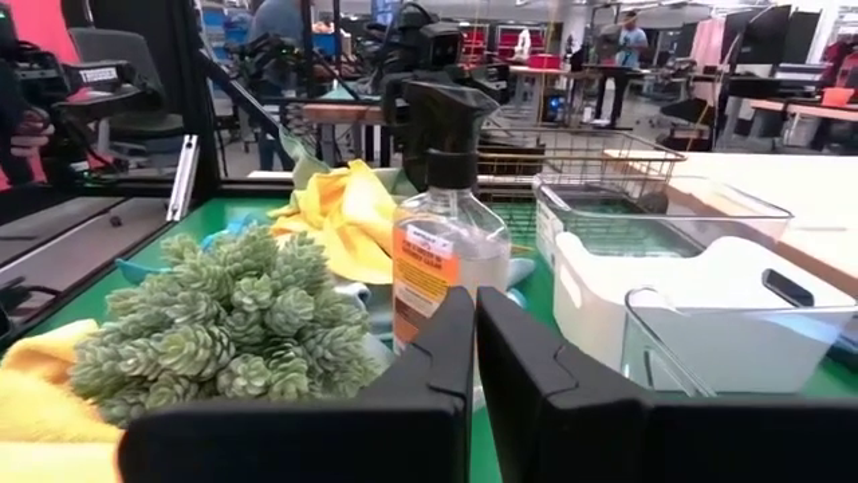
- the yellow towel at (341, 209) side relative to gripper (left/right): left
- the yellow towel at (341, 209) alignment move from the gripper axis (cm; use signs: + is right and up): (-11, -9)
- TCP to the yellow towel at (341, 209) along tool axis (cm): 38
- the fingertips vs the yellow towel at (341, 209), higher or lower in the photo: lower
